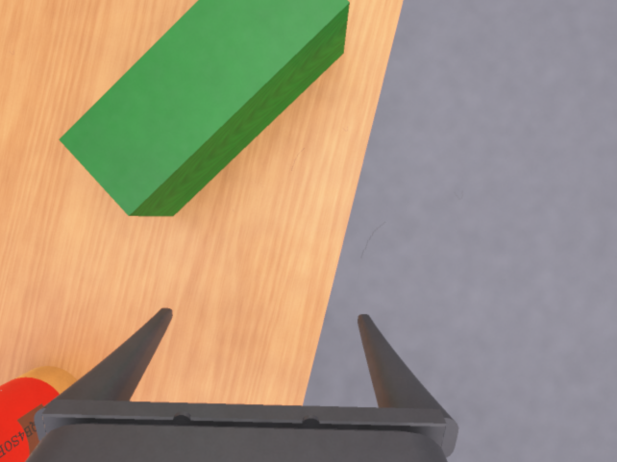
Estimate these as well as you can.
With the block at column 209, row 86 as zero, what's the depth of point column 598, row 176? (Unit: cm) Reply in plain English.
The camera's distance to point column 598, row 176 is greater than its distance to the block at column 209, row 86 by 4.1 centimeters.
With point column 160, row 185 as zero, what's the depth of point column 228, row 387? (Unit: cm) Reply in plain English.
The camera's distance to point column 228, row 387 is greater than its distance to point column 160, row 185 by 4.9 centimeters.
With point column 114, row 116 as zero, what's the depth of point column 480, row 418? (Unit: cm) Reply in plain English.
The camera's distance to point column 480, row 418 is greater than its distance to point column 114, row 116 by 4.5 centimeters.
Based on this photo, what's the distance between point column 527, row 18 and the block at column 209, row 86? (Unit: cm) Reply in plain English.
Point column 527, row 18 and the block at column 209, row 86 sit about 16.1 centimeters from each other.
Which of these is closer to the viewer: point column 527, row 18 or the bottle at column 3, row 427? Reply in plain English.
Between point column 527, row 18 and the bottle at column 3, row 427, the lens is nearest to the bottle at column 3, row 427.
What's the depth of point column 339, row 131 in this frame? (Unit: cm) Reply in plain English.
The distance from the camera to point column 339, row 131 is 19.7 centimeters.
